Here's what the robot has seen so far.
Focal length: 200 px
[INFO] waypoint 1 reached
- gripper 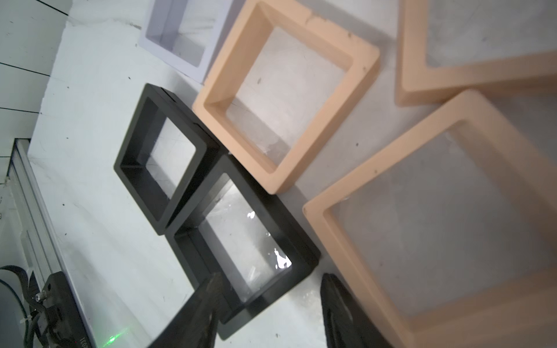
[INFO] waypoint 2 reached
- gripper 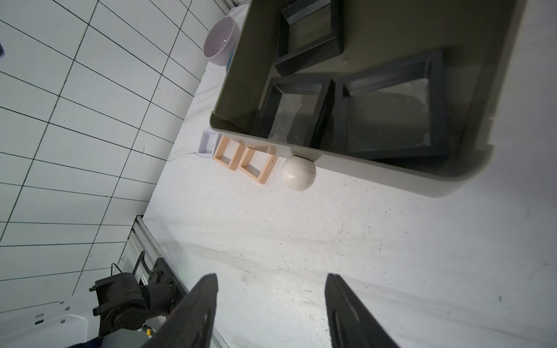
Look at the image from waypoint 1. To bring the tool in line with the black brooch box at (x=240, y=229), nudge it left.
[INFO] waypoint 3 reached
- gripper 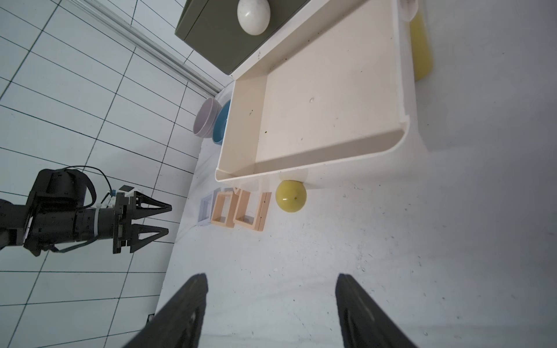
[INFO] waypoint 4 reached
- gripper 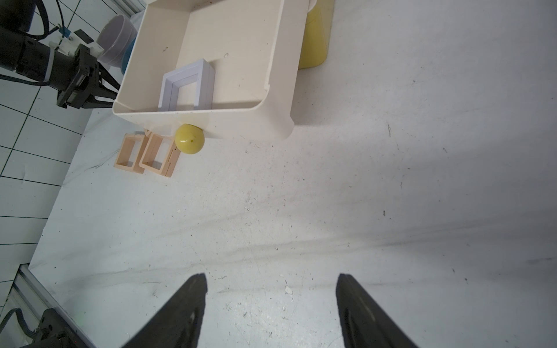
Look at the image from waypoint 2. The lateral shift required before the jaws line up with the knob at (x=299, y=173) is 2.0 cm right.
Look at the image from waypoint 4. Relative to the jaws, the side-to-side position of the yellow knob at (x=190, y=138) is 8.1 cm left.
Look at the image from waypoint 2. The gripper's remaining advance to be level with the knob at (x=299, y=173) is 7.2 cm.
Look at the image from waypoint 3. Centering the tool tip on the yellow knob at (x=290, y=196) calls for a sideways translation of 1.6 cm right.
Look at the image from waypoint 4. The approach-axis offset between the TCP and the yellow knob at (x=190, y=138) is 12.3 cm.
